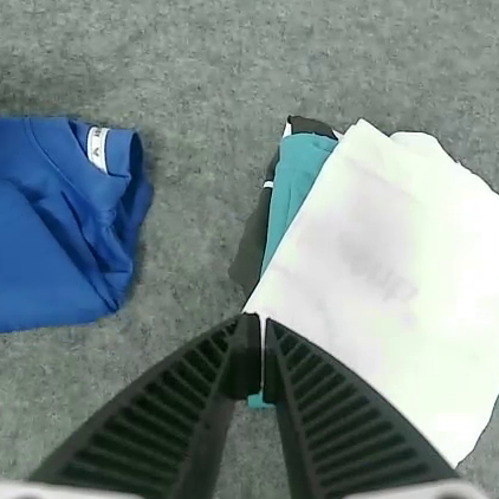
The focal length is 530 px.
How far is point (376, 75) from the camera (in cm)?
40.0
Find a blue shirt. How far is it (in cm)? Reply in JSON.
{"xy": [27, 207], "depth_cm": 31.0}
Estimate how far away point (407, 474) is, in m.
0.083
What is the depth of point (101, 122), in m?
0.343
